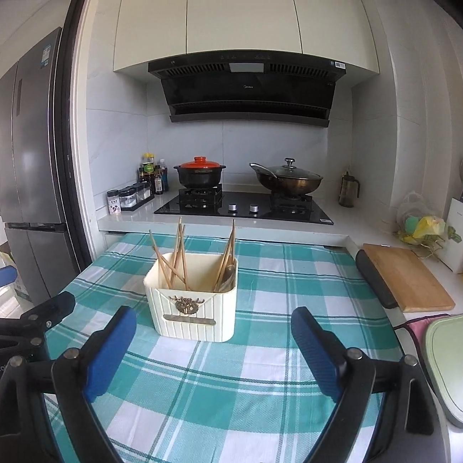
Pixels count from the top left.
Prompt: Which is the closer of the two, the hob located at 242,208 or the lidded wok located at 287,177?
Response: the lidded wok

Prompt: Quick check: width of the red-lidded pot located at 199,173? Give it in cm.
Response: 20.5 centimetres

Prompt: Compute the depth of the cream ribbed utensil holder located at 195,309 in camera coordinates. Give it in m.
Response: 0.354 metres

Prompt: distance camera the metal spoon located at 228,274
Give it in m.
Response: 0.415 metres

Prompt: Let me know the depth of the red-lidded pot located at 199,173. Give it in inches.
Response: 37.0 inches

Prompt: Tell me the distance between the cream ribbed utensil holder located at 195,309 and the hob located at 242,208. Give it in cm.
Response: 67.0 centimetres

